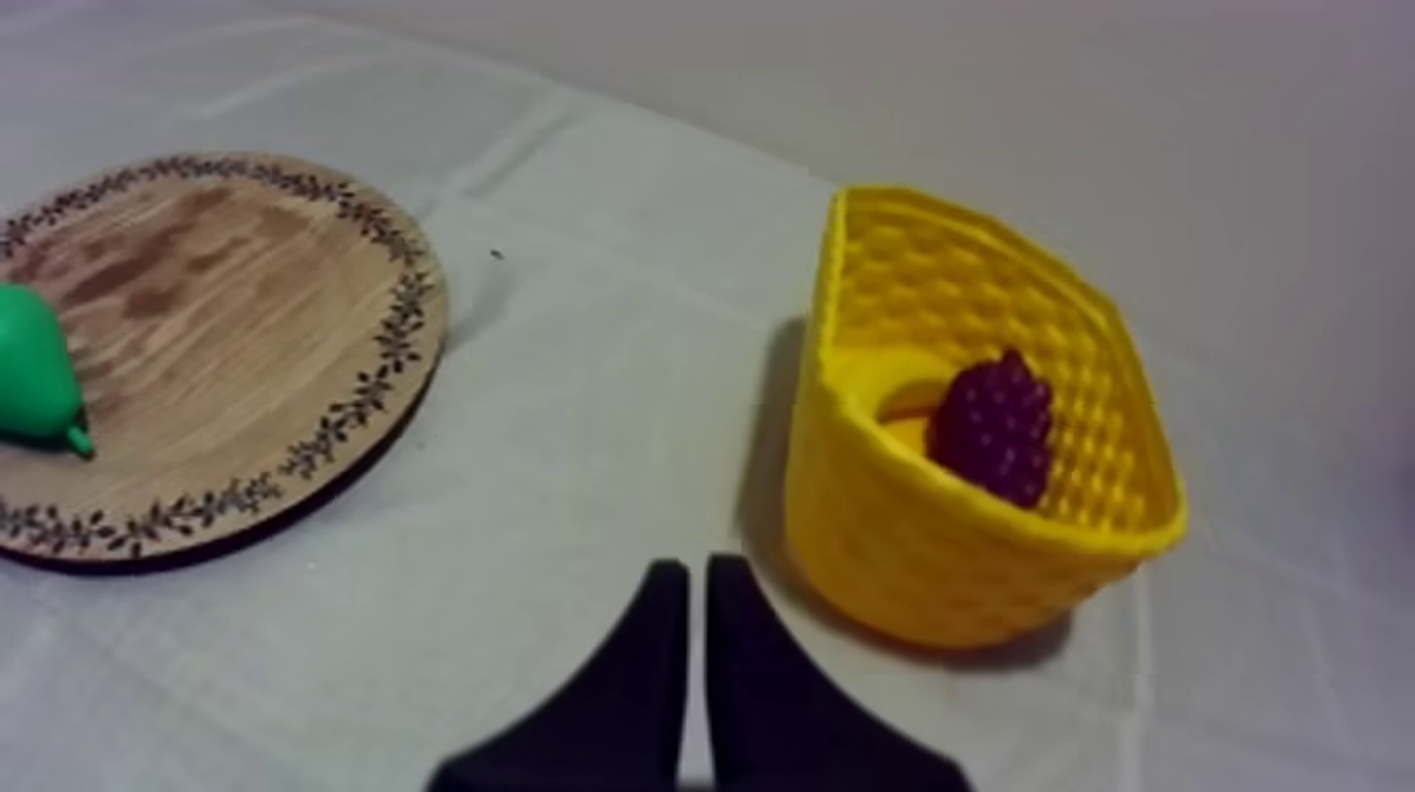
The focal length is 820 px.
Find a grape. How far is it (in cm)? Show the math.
Position in the image: (994, 426)
Opposite edges: (945, 390), (1049, 447)
Span in pixels = sqrt((1049 - 945)^2 + (447 - 390)^2) = 119 px
True span: about 6.2 cm
Distance = focal length * true span / span in pixels = 820 * 6.2 / 119 = 42.7 cm
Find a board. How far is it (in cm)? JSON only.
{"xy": [209, 295], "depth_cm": 35.3}
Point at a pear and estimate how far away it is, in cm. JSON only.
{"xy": [36, 373], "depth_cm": 24.4}
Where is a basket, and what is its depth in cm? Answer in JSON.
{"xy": [929, 550], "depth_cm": 29.6}
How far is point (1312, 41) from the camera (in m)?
0.486
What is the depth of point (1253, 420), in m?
0.605
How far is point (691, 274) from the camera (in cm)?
48.3
